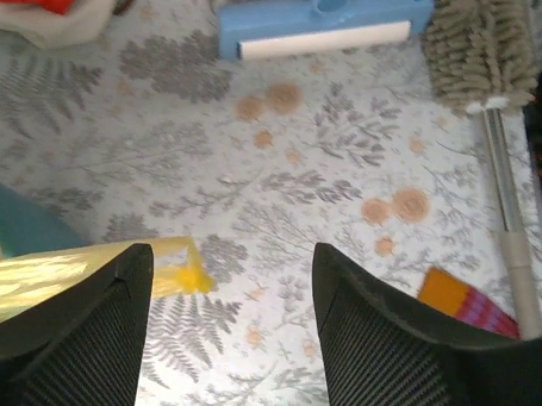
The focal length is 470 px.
3D dist the surface at (x=33, y=164) to the surface at (x=141, y=307)	42 cm
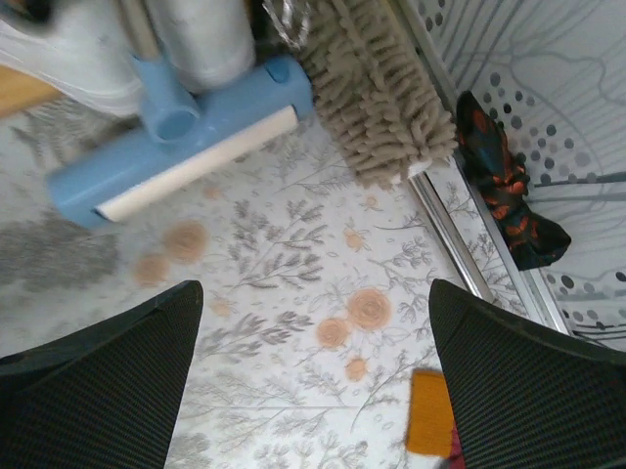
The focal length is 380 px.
3D dist the surface at (x=123, y=321) to the surface at (x=171, y=417)	4 cm
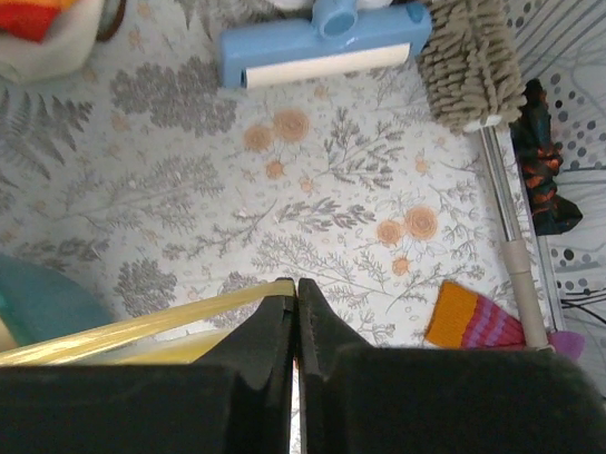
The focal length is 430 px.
3D dist the surface at (x=66, y=23) to the surface at (x=19, y=226)	20 cm
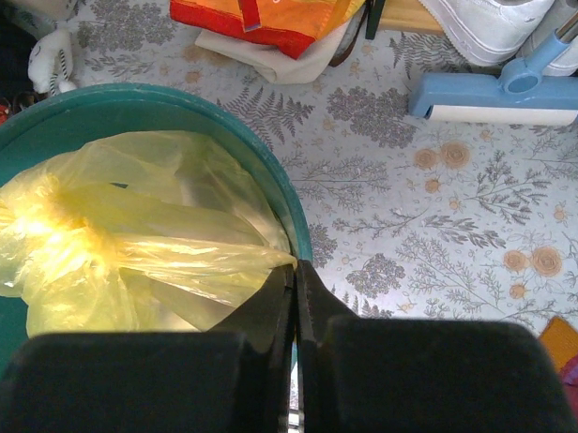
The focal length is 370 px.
3D dist the surface at (x=502, y=204) to the surface at (x=449, y=123)	13 cm
